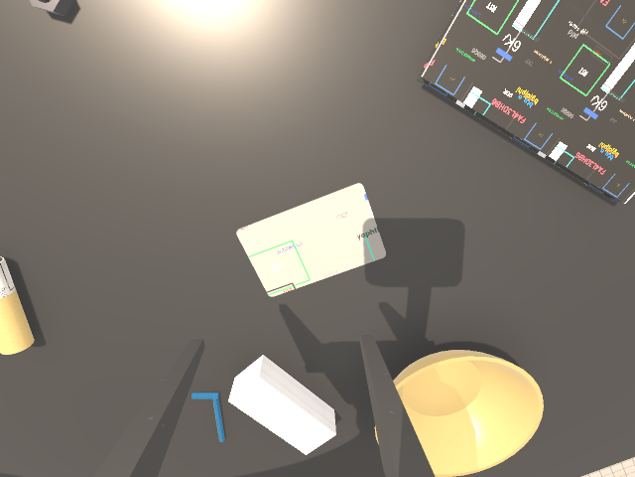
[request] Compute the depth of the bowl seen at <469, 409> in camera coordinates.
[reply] 26.3 centimetres
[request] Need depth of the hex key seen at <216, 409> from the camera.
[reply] 25.9 centimetres
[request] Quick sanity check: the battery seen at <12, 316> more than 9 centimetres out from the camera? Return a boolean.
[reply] True
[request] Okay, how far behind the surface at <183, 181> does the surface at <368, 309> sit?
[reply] 3.7 centimetres
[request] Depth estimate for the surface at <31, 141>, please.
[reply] 18.5 centimetres
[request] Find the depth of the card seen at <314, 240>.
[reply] 21.0 centimetres
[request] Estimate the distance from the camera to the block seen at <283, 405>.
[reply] 23.3 centimetres
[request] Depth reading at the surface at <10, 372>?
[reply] 24.6 centimetres
